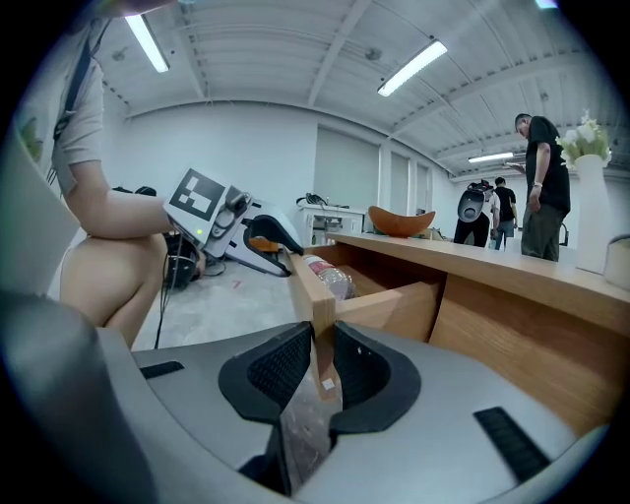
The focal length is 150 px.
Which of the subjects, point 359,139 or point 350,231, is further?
point 359,139

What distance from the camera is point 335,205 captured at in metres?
2.806

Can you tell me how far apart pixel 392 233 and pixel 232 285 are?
44.00 inches

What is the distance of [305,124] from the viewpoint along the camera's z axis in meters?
2.208

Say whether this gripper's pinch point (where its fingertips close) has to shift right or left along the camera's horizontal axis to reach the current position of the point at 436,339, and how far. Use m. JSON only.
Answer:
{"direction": "right", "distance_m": 0.136}

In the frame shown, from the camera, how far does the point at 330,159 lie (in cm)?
260.1

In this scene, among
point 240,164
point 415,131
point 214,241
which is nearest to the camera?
point 214,241

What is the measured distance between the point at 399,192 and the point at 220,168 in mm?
3771

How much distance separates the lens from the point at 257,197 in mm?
2248

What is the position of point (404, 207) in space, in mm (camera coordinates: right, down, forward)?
(2066, -1113, 3412)

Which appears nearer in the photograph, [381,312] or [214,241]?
[381,312]

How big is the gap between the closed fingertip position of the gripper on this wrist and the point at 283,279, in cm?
122.3

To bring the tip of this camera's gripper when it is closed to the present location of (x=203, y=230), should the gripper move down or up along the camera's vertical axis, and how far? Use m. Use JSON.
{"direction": "up", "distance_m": 0.077}

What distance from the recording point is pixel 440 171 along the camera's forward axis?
346.7cm

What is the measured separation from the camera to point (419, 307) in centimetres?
12.4

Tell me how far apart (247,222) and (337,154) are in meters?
3.081

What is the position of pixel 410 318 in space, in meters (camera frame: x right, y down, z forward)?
(0.084, 0.064, 0.122)

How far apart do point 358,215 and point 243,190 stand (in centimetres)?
190.1

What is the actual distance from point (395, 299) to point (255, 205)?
0.734ft

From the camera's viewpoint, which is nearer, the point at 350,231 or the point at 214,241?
the point at 214,241

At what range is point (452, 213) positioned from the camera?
3813 mm

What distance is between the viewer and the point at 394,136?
259.7 cm

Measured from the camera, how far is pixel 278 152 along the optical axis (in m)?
2.191

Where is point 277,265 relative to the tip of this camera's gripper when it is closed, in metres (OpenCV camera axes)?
(-0.061, -0.032, 0.111)

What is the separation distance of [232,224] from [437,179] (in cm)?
521.6

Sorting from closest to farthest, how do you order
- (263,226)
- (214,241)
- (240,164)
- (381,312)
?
(381,312)
(214,241)
(263,226)
(240,164)

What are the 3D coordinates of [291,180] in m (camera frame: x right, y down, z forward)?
(-0.514, -1.196, 2.355)
